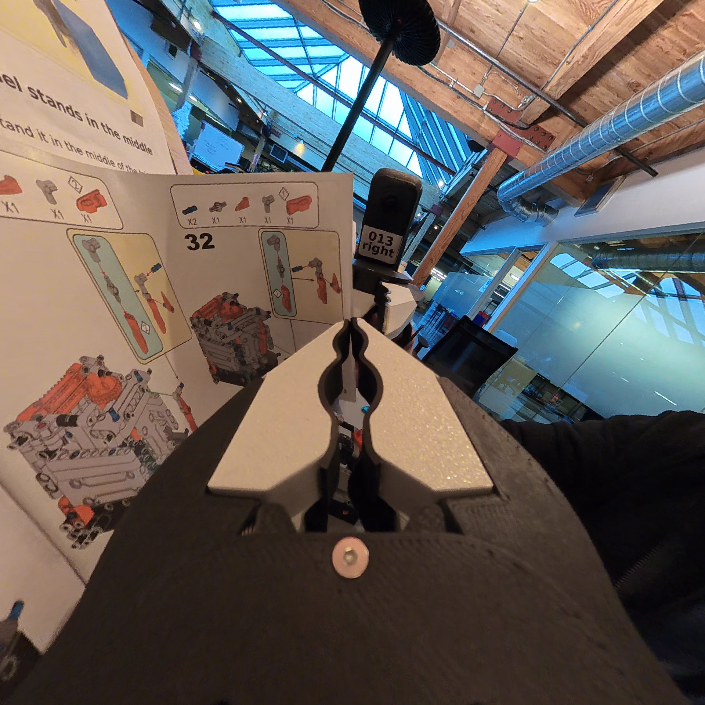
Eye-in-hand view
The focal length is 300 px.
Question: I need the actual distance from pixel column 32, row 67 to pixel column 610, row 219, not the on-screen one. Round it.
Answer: Roughly 14 ft.

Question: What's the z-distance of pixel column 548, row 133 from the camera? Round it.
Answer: Roughly 12 ft.

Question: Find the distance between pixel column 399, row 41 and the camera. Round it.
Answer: Roughly 4 ft.

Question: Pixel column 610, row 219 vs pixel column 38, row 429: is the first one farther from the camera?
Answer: Yes.

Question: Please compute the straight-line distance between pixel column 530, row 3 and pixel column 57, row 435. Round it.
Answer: Roughly 14 ft.

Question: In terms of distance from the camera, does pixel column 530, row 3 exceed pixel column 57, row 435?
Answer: Yes.

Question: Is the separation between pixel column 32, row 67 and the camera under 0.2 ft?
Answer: No.

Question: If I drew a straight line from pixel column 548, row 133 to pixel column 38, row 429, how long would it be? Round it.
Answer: Roughly 16 ft.

